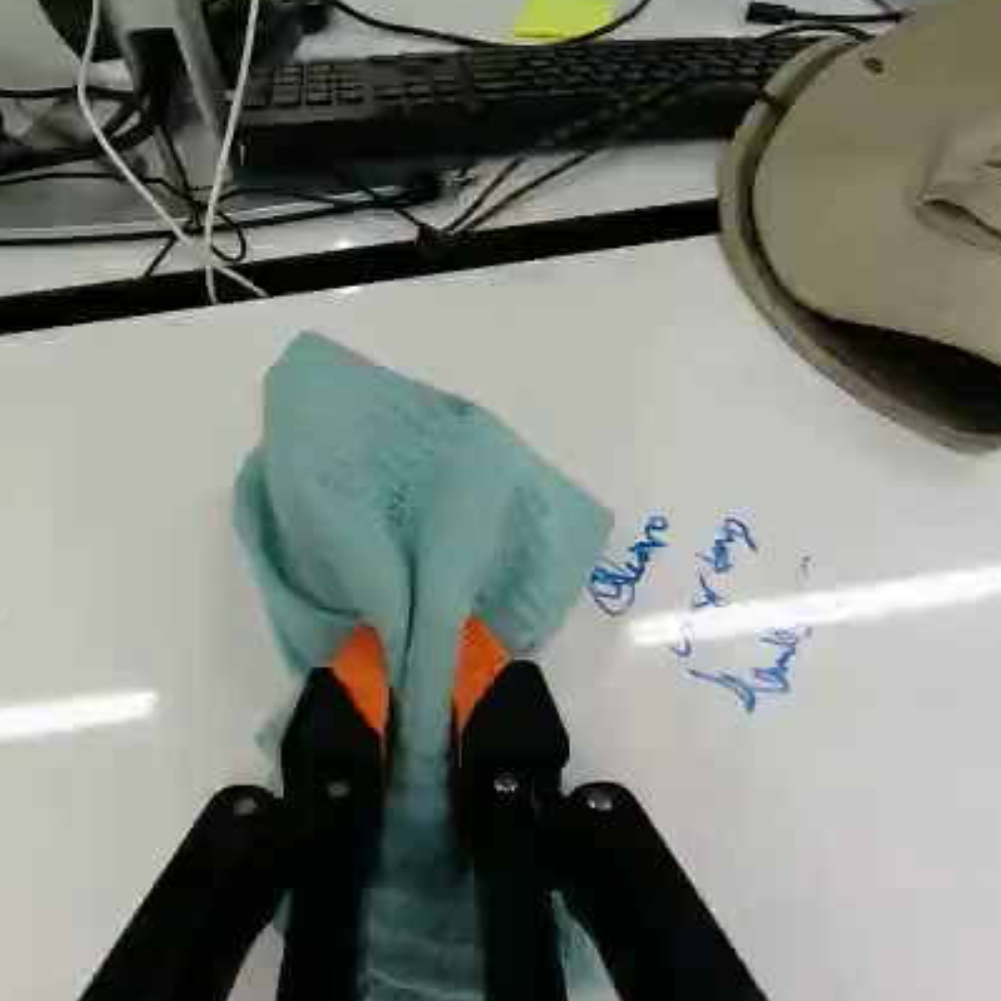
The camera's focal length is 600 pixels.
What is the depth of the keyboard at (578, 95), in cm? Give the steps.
Physical span ≈ 32.4 cm
Endpoints: (238, 120), (766, 82)
Span in the image = √((766 - 238)² + (120 - 82)²) = 529 px
Distance = focal length · physical span / span in the image = 600 · 32.4 / 529 = 36.7 cm
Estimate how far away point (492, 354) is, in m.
0.296
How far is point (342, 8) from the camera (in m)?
0.509
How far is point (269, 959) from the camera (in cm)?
16.7
